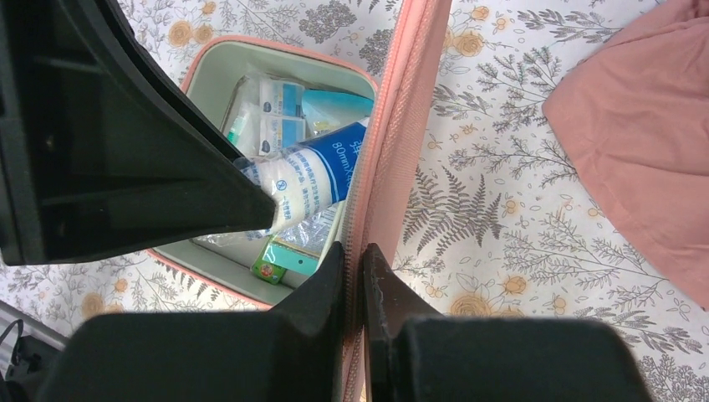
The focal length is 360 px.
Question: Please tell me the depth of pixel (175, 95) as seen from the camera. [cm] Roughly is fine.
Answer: 14 cm, roughly.

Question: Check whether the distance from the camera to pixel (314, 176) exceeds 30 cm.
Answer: no

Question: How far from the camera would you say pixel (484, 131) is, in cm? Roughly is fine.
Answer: About 40 cm from the camera.

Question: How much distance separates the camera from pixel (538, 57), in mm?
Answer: Roughly 391 mm.

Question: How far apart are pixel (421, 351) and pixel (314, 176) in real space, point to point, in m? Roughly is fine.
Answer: I get 0.14 m.

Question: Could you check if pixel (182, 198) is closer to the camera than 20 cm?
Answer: yes

